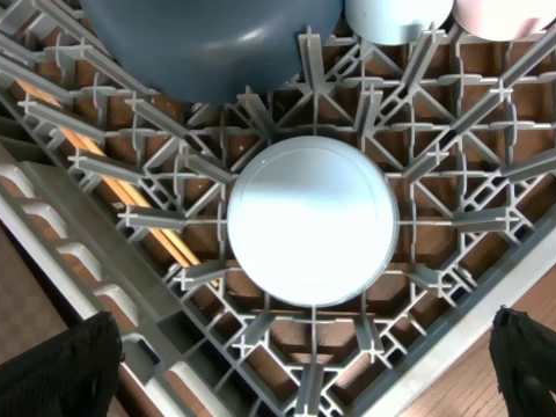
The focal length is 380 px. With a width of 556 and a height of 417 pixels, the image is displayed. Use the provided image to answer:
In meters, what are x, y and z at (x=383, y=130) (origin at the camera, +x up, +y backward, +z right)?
(0.063, -0.297, 0.085)

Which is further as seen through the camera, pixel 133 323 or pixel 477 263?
pixel 477 263

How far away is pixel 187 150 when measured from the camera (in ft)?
1.04

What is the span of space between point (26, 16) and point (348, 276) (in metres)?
0.37

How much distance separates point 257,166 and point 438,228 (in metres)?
0.16

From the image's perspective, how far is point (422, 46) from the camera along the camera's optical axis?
0.753ft

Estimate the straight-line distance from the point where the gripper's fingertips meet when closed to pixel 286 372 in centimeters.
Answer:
22.5

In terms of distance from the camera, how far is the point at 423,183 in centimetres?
29.2

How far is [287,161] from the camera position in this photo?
223 millimetres

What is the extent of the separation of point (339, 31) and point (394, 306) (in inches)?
8.99

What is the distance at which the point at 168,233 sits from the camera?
0.31 m

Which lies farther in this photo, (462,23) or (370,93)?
(462,23)

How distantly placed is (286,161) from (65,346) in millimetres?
162

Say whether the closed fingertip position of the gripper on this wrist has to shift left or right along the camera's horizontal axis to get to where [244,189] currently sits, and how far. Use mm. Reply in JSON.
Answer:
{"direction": "left", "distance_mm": 24}

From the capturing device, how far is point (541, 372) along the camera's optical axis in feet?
0.23

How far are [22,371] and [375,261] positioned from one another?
17.8cm

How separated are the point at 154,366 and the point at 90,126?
195 millimetres

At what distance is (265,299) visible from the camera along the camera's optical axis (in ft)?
0.99

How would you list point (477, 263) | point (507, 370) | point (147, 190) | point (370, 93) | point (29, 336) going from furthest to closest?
point (29, 336) > point (147, 190) > point (477, 263) > point (370, 93) > point (507, 370)

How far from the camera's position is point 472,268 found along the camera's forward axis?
28.5cm

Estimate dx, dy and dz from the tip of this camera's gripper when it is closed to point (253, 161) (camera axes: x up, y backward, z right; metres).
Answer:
(0.063, -0.133, -0.020)

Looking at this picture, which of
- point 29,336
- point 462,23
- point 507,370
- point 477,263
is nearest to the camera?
point 507,370

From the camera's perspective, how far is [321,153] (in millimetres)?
220

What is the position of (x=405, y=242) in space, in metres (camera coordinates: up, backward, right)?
(-0.027, -0.290, 0.101)

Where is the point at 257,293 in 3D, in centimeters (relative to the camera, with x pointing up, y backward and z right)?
(-7.0, -31.2, -1.6)

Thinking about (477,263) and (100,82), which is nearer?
(477,263)

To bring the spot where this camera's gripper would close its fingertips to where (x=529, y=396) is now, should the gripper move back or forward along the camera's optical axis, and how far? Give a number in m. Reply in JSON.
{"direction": "back", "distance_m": 0.024}
